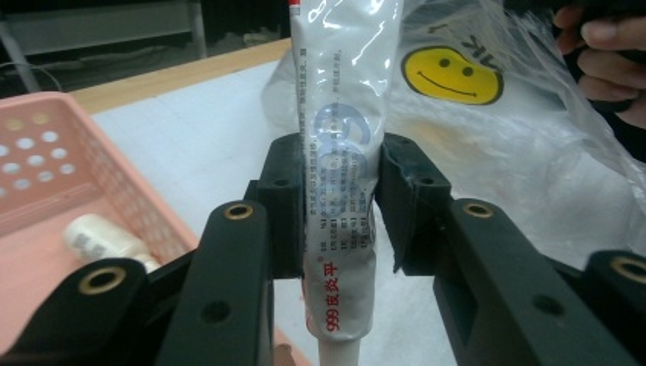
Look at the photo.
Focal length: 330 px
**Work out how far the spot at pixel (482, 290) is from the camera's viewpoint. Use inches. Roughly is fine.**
2 inches

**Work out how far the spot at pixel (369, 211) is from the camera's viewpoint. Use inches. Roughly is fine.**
4 inches

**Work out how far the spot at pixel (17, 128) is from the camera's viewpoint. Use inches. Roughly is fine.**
9 inches

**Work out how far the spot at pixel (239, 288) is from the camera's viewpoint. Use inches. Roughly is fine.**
2 inches

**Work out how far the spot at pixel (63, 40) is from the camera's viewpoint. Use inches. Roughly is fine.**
54 inches

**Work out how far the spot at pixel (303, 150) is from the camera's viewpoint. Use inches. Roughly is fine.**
4 inches

